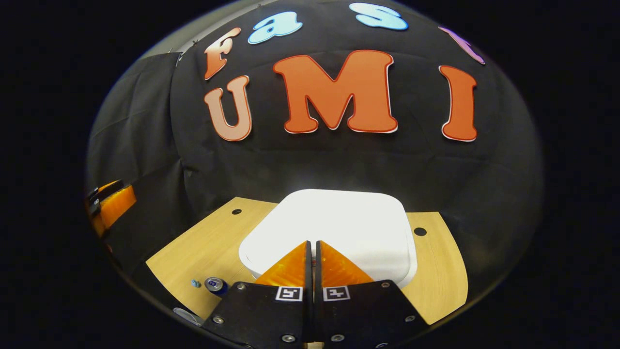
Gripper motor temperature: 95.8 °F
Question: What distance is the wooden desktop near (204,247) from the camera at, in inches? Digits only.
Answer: 16.3

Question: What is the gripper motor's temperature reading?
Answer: 95.8 °F

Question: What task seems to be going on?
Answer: No clear task; the gripper is closed and empty.

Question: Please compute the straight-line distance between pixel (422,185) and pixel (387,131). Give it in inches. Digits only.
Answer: 9.7

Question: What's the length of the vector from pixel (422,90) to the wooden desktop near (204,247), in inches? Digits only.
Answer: 35.9

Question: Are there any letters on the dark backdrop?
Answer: Yes, there are.

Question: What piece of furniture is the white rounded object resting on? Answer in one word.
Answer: Table

